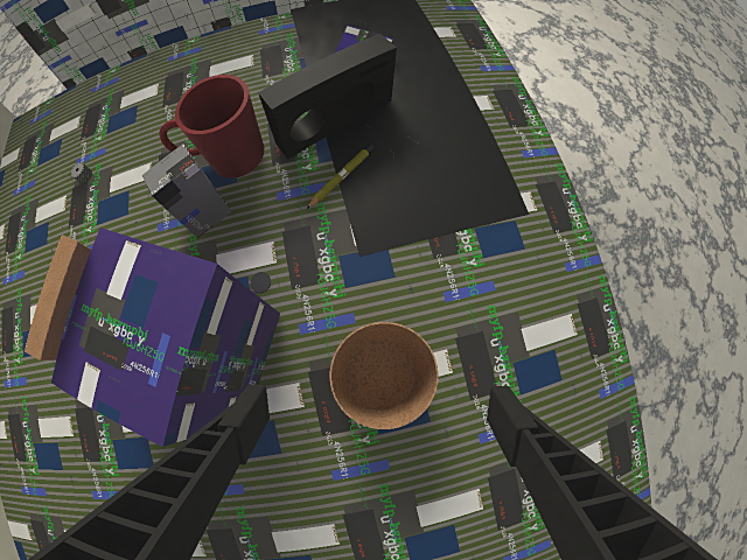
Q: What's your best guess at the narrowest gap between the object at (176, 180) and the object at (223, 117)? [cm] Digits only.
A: 2
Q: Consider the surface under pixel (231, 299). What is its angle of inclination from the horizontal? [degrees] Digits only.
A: 90
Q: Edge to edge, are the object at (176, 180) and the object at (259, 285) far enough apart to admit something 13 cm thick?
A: No
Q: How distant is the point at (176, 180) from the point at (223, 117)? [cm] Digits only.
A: 15
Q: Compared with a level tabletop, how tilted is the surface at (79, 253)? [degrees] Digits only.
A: 79
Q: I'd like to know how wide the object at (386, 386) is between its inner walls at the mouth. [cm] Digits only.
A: 9
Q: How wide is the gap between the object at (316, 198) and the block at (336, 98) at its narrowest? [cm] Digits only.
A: 5
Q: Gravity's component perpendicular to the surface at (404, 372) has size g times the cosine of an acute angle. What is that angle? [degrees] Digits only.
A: 0
